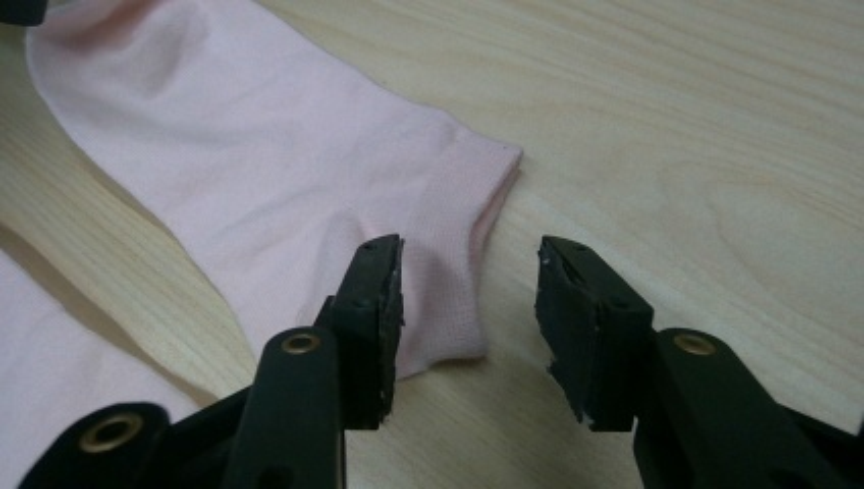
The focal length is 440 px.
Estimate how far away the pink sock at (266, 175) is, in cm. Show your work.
Actual size ~ 8.5 cm
Endpoints: (210, 277), (331, 58)
Apparent size = sqrt((331 - 210)**2 + (277 - 58)**2) = 250 px
Depth = focal length * actual size / apparent size = 440 * 8.5 / 250 = 15.0 cm
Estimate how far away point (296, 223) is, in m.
0.131
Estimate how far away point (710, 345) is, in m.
0.067
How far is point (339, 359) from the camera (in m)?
0.065
